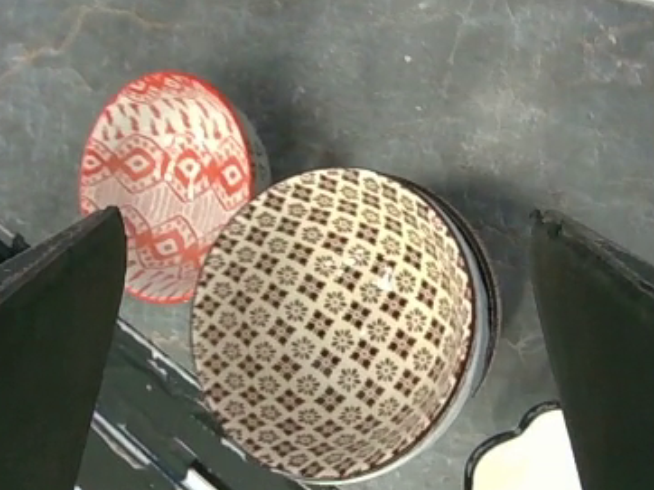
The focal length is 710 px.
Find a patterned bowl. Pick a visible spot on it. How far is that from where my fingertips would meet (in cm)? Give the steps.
Where the fingertips would meet: pixel (325, 234), depth ≈ 14.9 cm
Patterned bowl: pixel (344, 340), depth ≈ 30.7 cm
Forward = object depth - fingertip depth = 30.7 - 14.9 = 15.8 cm
Right of the fingertips ≈ 0.6 cm
Down from the fingertips ≈ 6.4 cm
Total distance = √(forward² + right² + down²) = √(15.8² + 0.6² + 6.4²) = 17.1 cm
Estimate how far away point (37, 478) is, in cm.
10.6
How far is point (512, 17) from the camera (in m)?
0.33
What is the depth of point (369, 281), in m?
0.31
